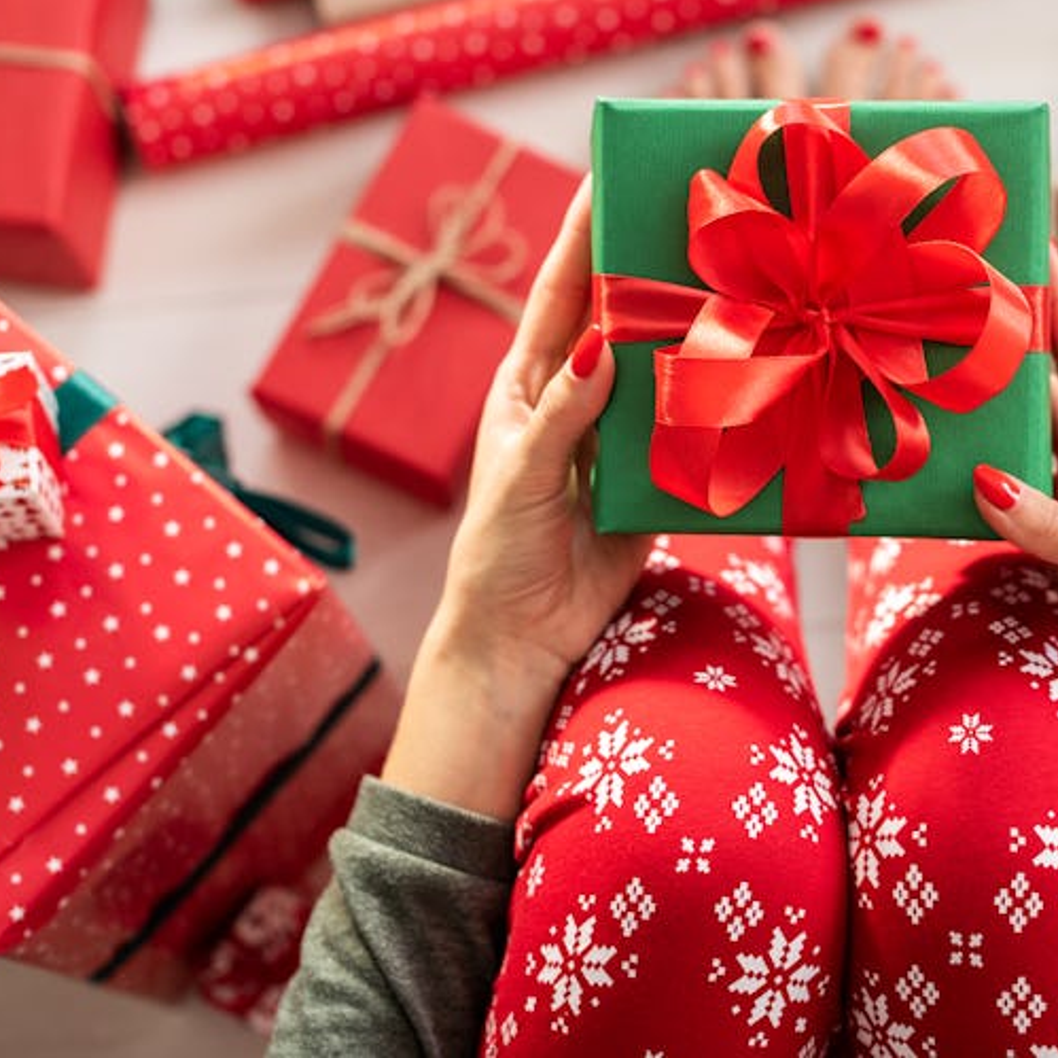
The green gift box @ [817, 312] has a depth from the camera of 40in.
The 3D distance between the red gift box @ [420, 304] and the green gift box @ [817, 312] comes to 15in.
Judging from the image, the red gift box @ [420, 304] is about 8in long.
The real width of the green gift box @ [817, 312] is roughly 8in.
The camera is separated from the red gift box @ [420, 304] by 53in.
